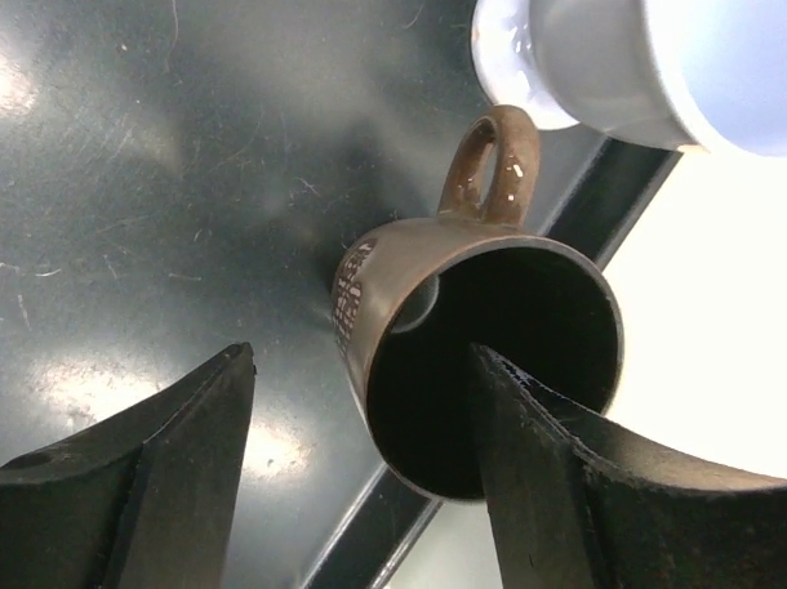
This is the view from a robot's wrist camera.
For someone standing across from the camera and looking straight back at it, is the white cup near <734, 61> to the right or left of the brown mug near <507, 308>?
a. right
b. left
b
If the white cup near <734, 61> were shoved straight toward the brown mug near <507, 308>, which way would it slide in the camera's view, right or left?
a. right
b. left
b
